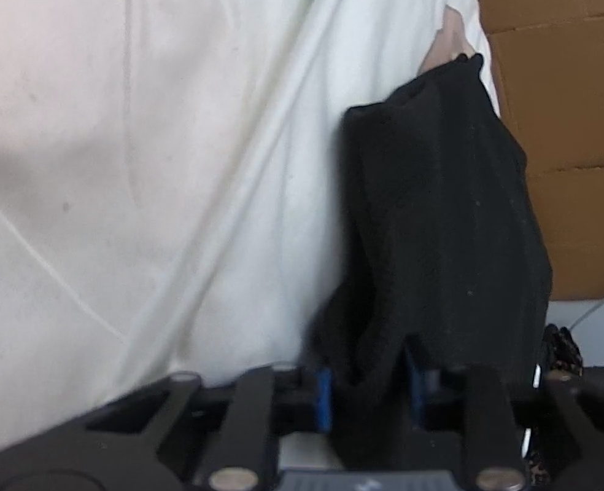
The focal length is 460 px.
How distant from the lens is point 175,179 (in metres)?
0.09

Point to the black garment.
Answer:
(443, 223)

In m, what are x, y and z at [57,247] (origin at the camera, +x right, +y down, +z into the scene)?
(-0.042, 0.000, 0.069)

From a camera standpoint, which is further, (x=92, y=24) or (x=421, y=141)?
(x=421, y=141)

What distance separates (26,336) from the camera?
0.207 feet

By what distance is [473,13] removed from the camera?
1.200ft

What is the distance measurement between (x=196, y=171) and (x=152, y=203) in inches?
0.56

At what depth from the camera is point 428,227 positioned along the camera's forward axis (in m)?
0.16

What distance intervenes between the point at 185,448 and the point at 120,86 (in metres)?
0.07

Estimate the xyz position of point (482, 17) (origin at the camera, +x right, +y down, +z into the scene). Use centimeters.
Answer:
(22.6, -30.0, 50.1)

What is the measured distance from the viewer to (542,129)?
0.54 meters

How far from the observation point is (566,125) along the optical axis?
52.5cm

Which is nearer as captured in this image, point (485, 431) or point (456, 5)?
point (485, 431)

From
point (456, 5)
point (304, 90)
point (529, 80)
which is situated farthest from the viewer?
point (529, 80)

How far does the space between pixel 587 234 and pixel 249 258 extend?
64.7 centimetres

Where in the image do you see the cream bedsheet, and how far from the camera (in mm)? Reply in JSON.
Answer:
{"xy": [96, 82], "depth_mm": 73}

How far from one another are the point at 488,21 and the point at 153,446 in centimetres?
60.2

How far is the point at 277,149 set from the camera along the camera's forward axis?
121 mm

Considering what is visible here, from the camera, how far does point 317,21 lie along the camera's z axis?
13.5cm
